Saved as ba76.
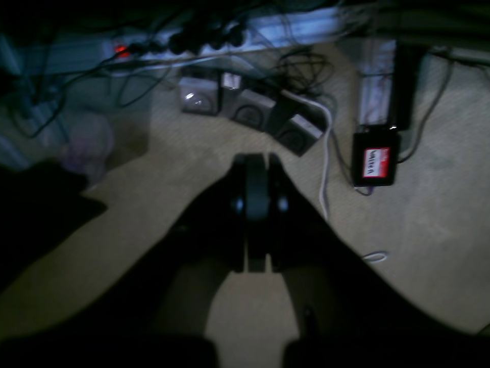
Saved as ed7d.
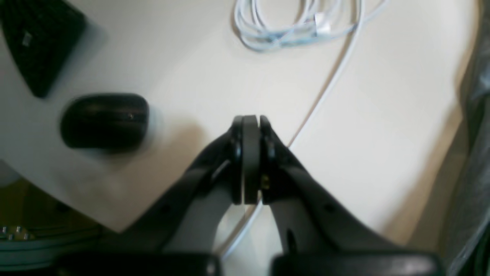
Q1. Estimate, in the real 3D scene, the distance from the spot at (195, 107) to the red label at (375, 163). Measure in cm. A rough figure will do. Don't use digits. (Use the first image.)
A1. Fifty centimetres

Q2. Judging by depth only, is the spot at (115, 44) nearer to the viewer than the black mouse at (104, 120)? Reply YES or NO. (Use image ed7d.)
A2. NO

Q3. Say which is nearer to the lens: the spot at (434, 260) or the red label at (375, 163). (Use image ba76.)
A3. The red label at (375, 163)

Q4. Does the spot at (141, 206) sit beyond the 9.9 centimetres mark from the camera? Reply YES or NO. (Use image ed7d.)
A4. YES

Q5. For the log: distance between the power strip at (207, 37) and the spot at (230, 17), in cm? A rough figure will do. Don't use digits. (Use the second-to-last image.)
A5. Six centimetres

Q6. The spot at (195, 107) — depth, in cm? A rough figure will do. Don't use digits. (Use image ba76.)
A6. Seventy-five centimetres

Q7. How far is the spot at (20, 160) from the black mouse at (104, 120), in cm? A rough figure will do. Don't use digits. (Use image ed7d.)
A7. Eighteen centimetres

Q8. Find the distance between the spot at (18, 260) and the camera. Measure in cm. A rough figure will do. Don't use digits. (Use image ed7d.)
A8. Thirty-six centimetres

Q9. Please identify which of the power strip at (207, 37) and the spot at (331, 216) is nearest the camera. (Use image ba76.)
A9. The power strip at (207, 37)

